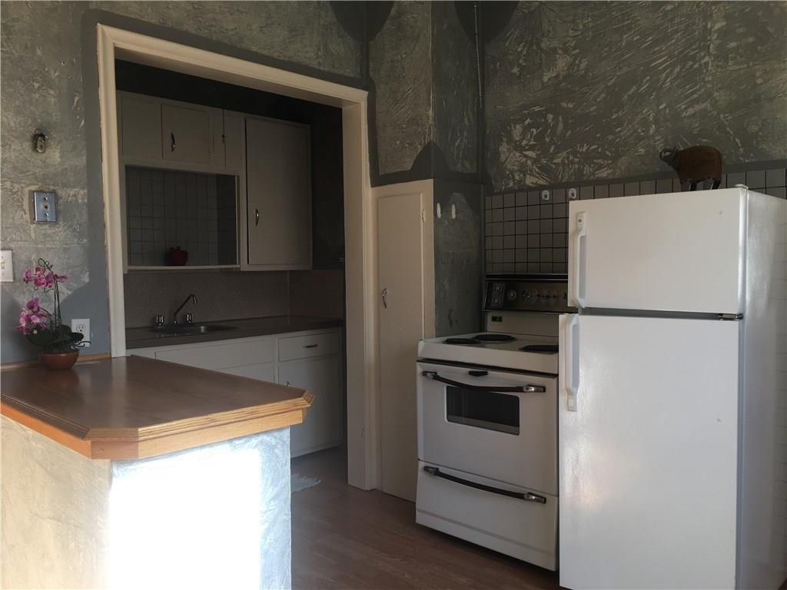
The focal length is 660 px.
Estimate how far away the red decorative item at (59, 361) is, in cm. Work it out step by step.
Endpoints: (40, 360), (78, 356)
True size: about 14.1 cm
Size in pixels = sqrt((78 - 40)^2 + (360 - 356)^2) = 38 px
Distance from the camera = focal length * true size / size in pixels = 660 * 14.1 / 38 = 244.9 cm
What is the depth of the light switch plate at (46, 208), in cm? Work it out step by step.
Endpoints: (44, 190), (44, 223)
True size: about 12.5 cm
Size in pixels = 223 - 190 = 33 px
Distance from the camera = focal length * true size / size in pixels = 660 * 12.5 / 33 = 250.0 cm
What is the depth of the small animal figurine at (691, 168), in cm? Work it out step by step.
Endpoints: (660, 159), (723, 159)
True size: about 22.2 cm
Size in pixels = 723 - 660 = 63 px
Distance from the camera = focal length * true size / size in pixels = 660 * 22.2 / 63 = 232.6 cm
